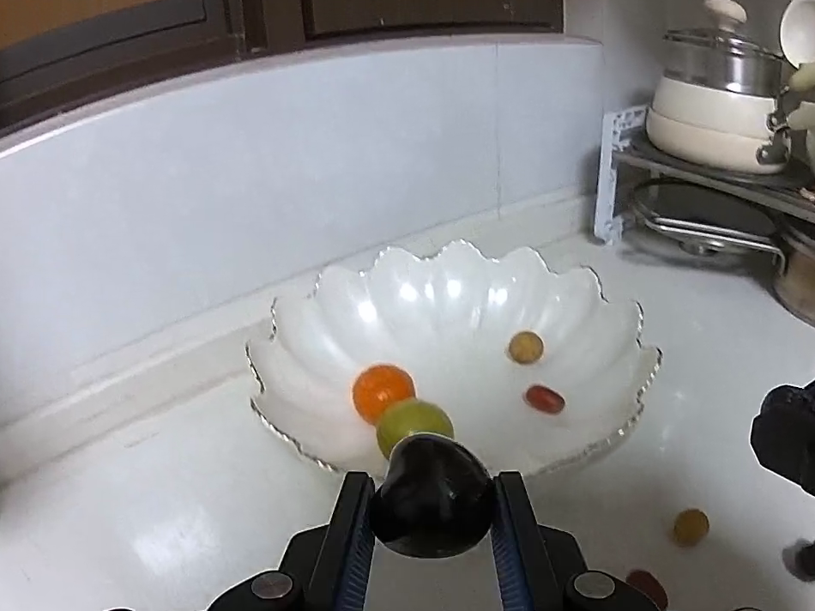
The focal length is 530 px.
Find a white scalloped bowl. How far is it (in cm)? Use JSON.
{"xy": [618, 326], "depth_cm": 38.2}
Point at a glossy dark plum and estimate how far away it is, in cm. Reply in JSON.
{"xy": [431, 498], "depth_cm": 10.9}
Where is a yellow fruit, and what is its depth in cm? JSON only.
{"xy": [691, 528], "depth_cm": 27.7}
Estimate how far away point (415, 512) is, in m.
0.109
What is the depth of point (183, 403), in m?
0.420
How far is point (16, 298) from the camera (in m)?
0.309
